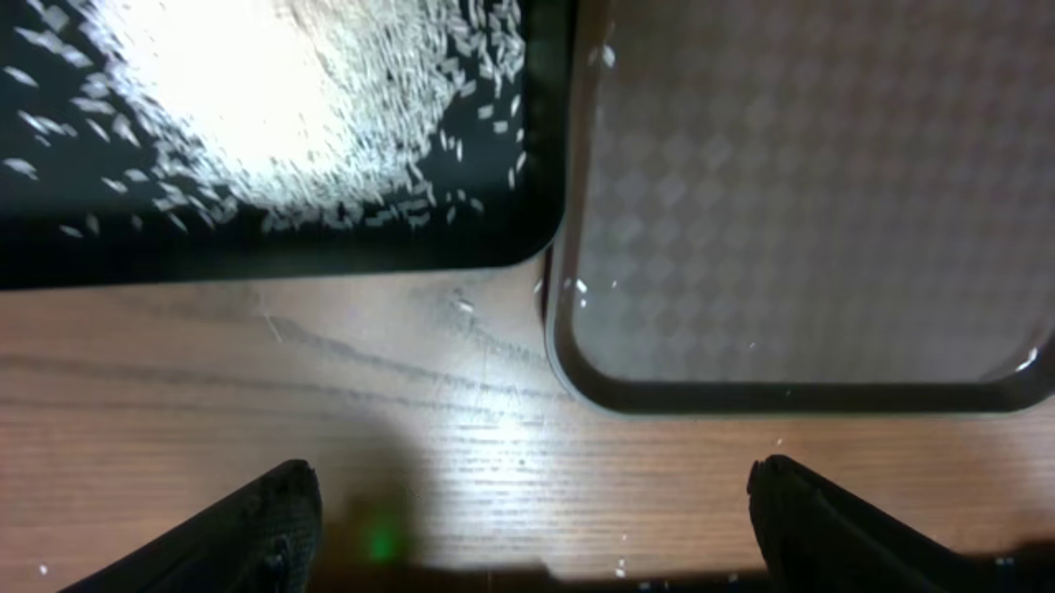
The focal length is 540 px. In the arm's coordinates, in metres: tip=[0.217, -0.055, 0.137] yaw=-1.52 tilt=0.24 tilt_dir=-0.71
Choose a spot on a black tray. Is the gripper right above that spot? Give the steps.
Black tray: at (492, 238)
Where the gripper would land: (474, 280)
Gap right in the picture ≈ 0.007 m
Gap up in the picture ≈ 0.020 m
Picture right, in the arm's axes = (cos(yaw), sin(yaw)) = (cos(-1.52), sin(-1.52)) = (0.051, -0.999)
Picture up, in the arm's axes = (-sin(yaw), cos(yaw)) = (0.999, 0.051)
Move = gap right × picture right + gap up × picture up = 0.007 × (0.051, -0.999) + 0.020 × (0.999, 0.051) = (0.020, -0.006) m
Target = tip + move = (0.217, -0.055) + (0.020, -0.006) = (0.237, -0.061) m
Distance to move = √(0.020² + (-0.006)²) = 0.021 m
Lined up (within 0.02 m)? 0.021 ≥ 0.02, so no
